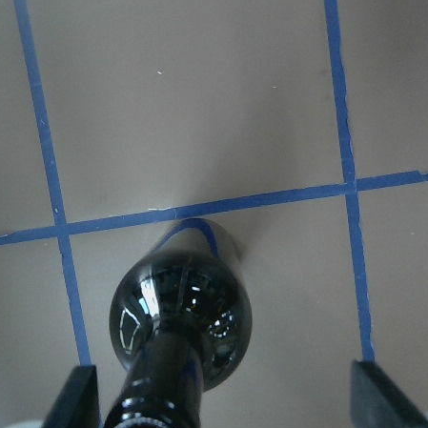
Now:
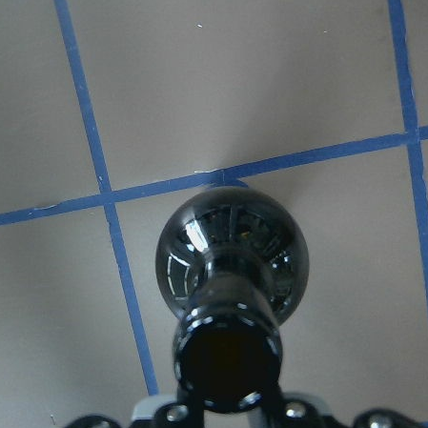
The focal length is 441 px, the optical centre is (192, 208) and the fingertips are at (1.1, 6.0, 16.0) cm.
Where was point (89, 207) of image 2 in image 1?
[43, 238]
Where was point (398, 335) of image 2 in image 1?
[336, 373]
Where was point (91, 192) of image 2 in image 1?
[46, 223]
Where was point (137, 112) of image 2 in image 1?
[96, 149]
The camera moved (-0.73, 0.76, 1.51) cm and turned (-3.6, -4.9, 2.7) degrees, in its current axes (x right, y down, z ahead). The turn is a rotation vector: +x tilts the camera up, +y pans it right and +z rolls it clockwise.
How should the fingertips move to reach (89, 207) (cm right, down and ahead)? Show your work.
Match in image 1: (43, 238)
Lens distortion: small
Corrected for the turn = (43, 238) rotated by (3.6, 4.9, -2.7) degrees = (85, 216)
Parallax in y = 216 - 207 = 9 px, too small to triangulate
Depth by eye ≈ 37.1 cm
Right of the camera = (x - centre x) * depth / focal length = (89 - 192) * 37.1 / 441 = -8.7 cm
Down from the camera = (y - centre y) * depth / focal length = (207 - 208) * 37.1 / 441 = -0.1 cm
From the fingertips = (right, down, depth) - fingertips = (-8.7, -0.1, 37.1) - (1.1, 6.0, 16.0) = (-9.8, -6.1, 21.1) cm
Between the fingers? no
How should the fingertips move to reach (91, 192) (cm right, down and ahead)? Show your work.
Match in image 1: (46, 223)
Lens distortion: small
Corrected for the turn = (46, 223) rotated by (3.6, 4.9, -2.7) degrees = (87, 201)
Parallax in y = 201 - 192 = 9 px, too small to triangulate
Depth by eye ≈ 36.8 cm
Right of the camera = (x - centre x) * depth / focal length = (91 - 192) * 36.8 / 441 = -8.4 cm
Down from the camera = (y - centre y) * depth / focal length = (192 - 208) * 36.8 / 441 = -1.3 cm
From the fingertips = (right, down, depth) - fingertips = (-8.4, -1.3, 36.8) - (1.1, 6.0, 16.0) = (-9.5, -7.3, 20.8) cm
Between the fingers? no
